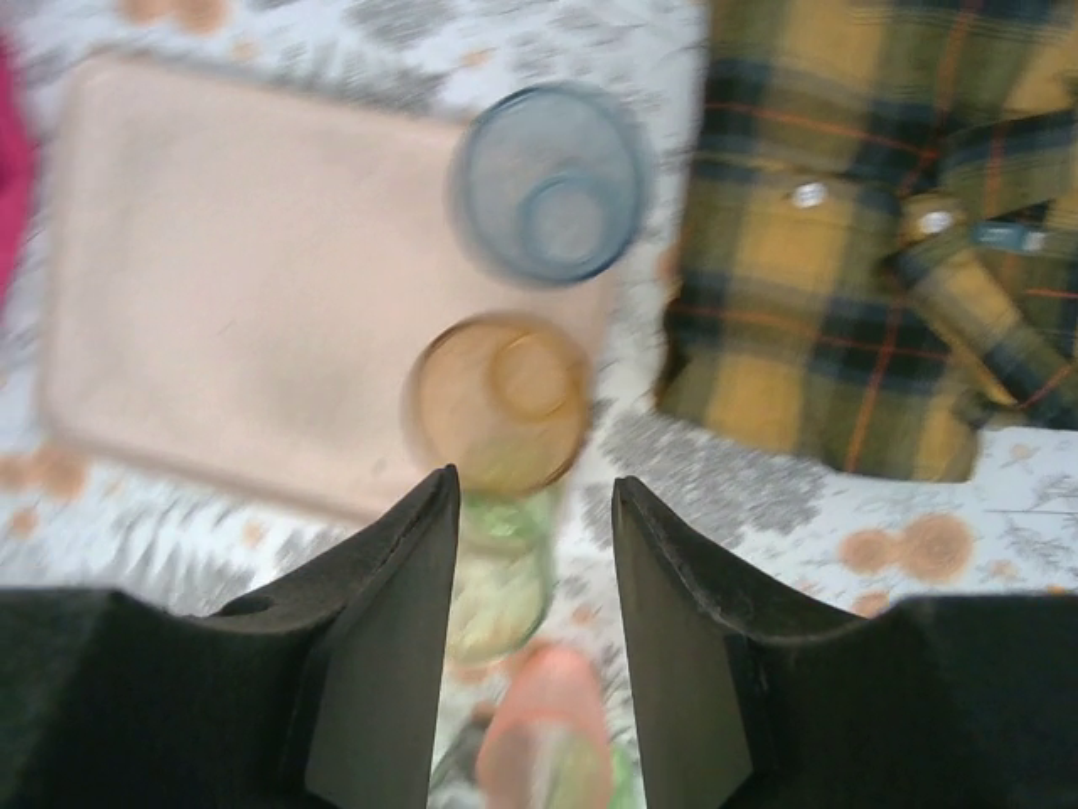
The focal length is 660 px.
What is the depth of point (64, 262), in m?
0.455
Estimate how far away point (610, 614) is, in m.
0.454
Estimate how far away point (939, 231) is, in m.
0.372
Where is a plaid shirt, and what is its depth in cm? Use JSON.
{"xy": [873, 304], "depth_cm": 37.1}
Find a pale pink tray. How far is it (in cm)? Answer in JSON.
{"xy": [260, 265], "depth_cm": 44.1}
